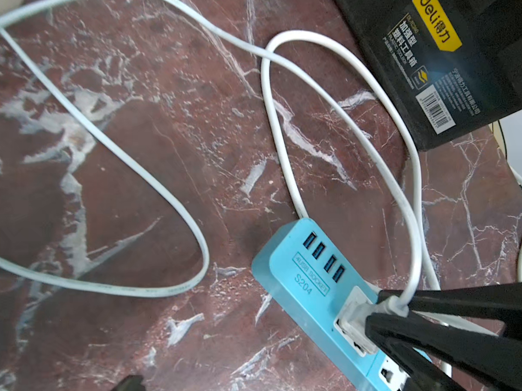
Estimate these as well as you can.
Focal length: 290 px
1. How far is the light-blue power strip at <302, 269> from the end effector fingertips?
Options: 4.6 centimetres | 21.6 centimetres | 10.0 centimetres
10.0 centimetres
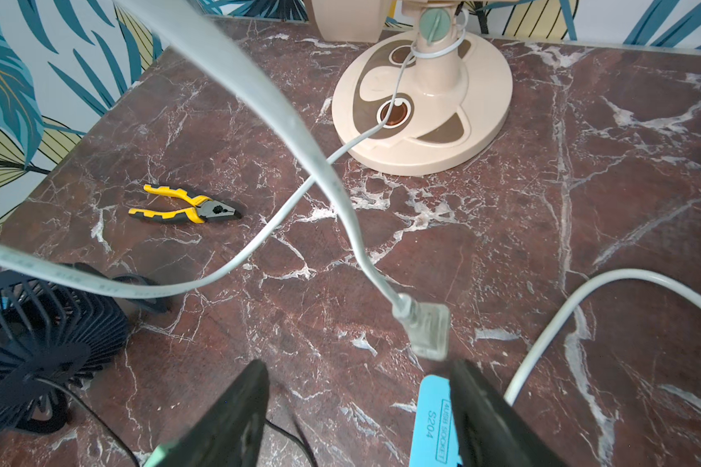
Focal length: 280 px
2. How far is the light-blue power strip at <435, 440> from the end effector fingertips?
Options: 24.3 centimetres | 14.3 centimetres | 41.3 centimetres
14.3 centimetres
